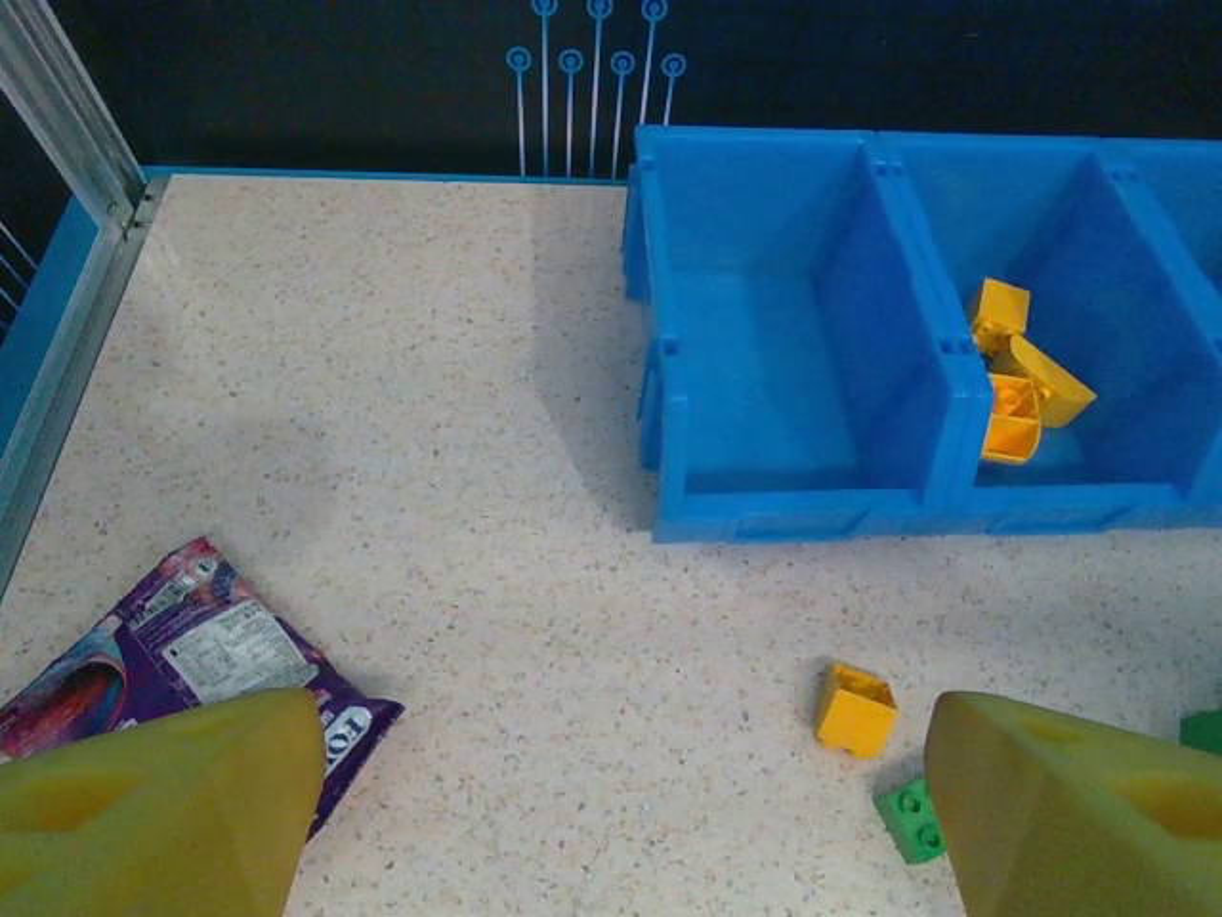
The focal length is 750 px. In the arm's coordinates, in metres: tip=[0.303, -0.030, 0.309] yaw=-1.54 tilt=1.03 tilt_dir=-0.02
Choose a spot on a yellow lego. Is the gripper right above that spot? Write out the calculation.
Yellow lego: pixel (856, 707)
Where the gripper would land: (561, 868)
Gap right in the picture ≈ 0.141 m
Gap up in the picture ≈ 0.071 m
Picture right, in the arm's axes = (cos(yaw), sin(yaw)) = (cos(-1.54), sin(-1.54)) = (0.031, -1.000)
Picture up, in the arm's axes = (-sin(yaw), cos(yaw)) = (1.000, 0.031)
Move = gap right · picture right + gap up · picture up = 0.141 · (0.031, -1.000) + 0.071 · (1.000, 0.031) = (0.075, -0.139) m
Target = tip + move = (0.303, -0.030) + (0.075, -0.139) = (0.378, -0.169) m
Distance to move = √(0.075² + (-0.139)²) = 0.158 m
Lined up (within 0.02 m)? 0.158 ≥ 0.02, so no
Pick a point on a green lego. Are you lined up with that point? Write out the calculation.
Green lego: pixel (911, 818)
Where the gripper would land: (561, 868)
Gap right in the picture ≈ 0.164 m
Gap up in the picture ≈ 0.022 m
Picture right, in the arm's axes = (cos(yaw), sin(yaw)) = (cos(-1.54), sin(-1.54)) = (0.031, -1.000)
Picture up, in the arm's axes = (-sin(yaw), cos(yaw)) = (1.000, 0.031)
Move = gap right · picture right + gap up · picture up = 0.164 · (0.031, -1.000) + 0.022 · (1.000, 0.031) = (0.027, -0.163) m
Target = tip + move = (0.303, -0.030) + (0.027, -0.163) = (0.330, -0.193) m
Distance to move = √(0.027² + (-0.163)²) = 0.165 m
Lined up (within 0.02 m)? 0.165 ≥ 0.02, so no
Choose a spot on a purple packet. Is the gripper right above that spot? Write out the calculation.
Purple packet: pixel (172, 650)
Where the gripper would land: (561, 868)
Gap right in the picture ≈ -0.190 m
Gap up in the picture ≈ 0.084 m
Picture right, in the arm's axes = (cos(yaw), sin(yaw)) = (cos(-1.54), sin(-1.54)) = (0.031, -1.000)
Picture up, in the arm's axes = (-sin(yaw), cos(yaw)) = (1.000, 0.031)
Move = gap right · picture right + gap up · picture up = -0.190 · (0.031, -1.000) + 0.084 · (1.000, 0.031) = (0.078, 0.193) m
Target = tip + move = (0.303, -0.030) + (0.078, 0.193) = (0.381, 0.163) m
Distance to move = √(0.078² + 0.193²) = 0.208 m
Lined up (within 0.02 m)? 0.208 ≥ 0.02, so no
